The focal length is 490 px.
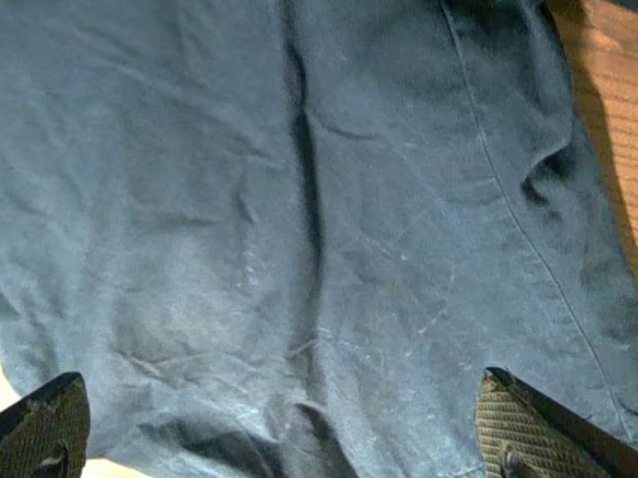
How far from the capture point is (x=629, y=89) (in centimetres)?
17.6

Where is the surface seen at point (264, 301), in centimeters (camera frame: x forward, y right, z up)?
(23.6, -2.7, -3.0)

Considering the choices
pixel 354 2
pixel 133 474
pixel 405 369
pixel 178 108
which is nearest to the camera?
pixel 354 2

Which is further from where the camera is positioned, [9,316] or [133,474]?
[133,474]

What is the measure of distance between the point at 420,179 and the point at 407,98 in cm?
3.3

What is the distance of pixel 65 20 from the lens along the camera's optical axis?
18.8 cm

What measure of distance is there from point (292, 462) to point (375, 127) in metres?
0.198

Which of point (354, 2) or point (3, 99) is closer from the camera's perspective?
point (354, 2)

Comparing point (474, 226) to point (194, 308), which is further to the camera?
point (194, 308)

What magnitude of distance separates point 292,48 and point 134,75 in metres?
0.067

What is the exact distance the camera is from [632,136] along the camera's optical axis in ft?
0.598

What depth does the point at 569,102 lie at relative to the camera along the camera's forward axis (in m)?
0.180

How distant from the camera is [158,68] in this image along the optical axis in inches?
7.57

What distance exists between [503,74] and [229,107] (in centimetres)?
10.3

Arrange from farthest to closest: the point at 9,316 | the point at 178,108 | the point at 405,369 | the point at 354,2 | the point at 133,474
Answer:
the point at 133,474
the point at 9,316
the point at 405,369
the point at 178,108
the point at 354,2

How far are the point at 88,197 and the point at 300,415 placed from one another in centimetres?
15.8

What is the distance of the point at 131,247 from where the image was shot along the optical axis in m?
0.232

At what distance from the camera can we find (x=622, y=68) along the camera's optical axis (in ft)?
0.568

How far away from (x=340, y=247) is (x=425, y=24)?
3.72 inches

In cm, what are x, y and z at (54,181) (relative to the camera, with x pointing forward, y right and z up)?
(22.1, -12.6, 2.8)

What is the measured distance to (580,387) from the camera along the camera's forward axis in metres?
0.232

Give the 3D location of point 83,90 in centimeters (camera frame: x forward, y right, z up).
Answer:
(20.0, -10.1, 6.4)

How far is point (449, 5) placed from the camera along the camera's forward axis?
0.170 m
